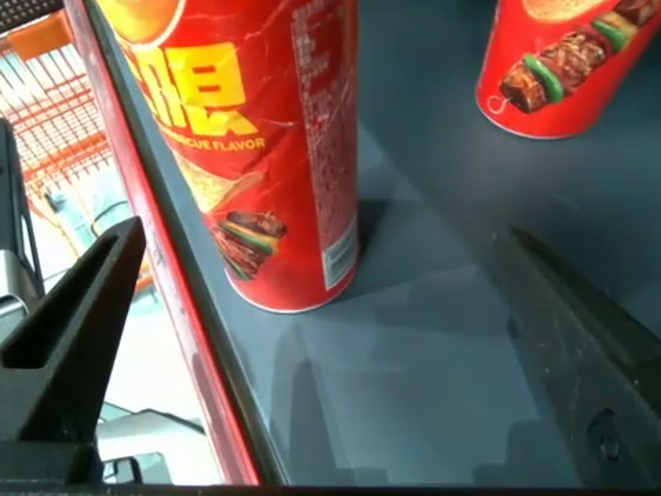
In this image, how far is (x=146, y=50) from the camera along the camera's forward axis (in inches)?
3.95

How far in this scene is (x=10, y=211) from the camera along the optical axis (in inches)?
15.11

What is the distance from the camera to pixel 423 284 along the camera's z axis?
0.224 meters

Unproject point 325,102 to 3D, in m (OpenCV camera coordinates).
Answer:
(-0.002, -0.040, 0.124)

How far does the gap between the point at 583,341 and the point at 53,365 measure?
0.316 feet

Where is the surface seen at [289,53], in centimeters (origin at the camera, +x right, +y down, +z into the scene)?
(-1.0, -4.6, 10.4)

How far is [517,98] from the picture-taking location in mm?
260

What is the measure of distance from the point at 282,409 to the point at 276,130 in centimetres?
12.3

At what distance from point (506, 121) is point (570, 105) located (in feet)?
0.110

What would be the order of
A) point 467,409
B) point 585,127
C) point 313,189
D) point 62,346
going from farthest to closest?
point 585,127
point 467,409
point 313,189
point 62,346

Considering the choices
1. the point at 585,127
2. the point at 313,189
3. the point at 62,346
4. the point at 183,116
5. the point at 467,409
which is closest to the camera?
the point at 62,346

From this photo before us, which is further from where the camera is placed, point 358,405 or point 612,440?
point 358,405

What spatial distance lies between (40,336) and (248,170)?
0.239 ft

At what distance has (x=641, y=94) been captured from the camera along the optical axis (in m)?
0.295

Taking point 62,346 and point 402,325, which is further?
point 402,325

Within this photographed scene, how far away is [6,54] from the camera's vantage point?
58.6 centimetres

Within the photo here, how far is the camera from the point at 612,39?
22.1cm

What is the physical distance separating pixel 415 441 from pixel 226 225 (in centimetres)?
11.5

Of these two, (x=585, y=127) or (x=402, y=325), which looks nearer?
(x=402, y=325)

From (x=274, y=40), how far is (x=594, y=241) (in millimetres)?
204

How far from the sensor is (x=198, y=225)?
0.799 ft

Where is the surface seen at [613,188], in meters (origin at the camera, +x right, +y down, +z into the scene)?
(0.153, -0.033, 0.255)

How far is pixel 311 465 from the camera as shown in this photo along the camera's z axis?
7.02 inches
